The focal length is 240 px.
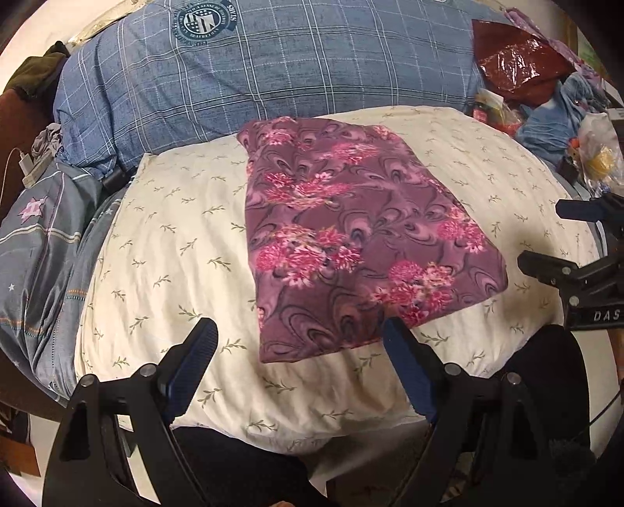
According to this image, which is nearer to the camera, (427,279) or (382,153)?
(427,279)

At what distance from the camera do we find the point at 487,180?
264 mm

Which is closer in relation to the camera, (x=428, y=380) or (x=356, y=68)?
(x=428, y=380)

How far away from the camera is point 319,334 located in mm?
140

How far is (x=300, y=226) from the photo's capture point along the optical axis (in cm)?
17.7

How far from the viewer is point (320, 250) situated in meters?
0.164

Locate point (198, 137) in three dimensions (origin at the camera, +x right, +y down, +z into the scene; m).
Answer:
(-0.220, -0.251, 0.406)

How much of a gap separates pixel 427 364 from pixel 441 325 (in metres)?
0.095

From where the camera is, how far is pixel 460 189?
247 mm

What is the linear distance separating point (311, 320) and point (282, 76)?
48.3 centimetres

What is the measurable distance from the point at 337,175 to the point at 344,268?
0.338ft

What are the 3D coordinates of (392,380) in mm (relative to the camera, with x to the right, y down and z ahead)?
(59, 82, 140)

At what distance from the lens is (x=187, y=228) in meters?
0.238

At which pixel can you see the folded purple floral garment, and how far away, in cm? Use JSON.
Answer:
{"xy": [351, 234], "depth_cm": 17.3}

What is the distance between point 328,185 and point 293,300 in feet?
0.379

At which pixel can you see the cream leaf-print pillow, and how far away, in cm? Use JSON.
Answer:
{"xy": [172, 250], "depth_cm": 22.0}

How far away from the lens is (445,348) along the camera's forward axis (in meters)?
0.141

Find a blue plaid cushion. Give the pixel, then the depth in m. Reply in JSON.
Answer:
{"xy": [273, 70], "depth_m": 0.374}

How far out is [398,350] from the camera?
89mm

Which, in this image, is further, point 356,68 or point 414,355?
point 356,68
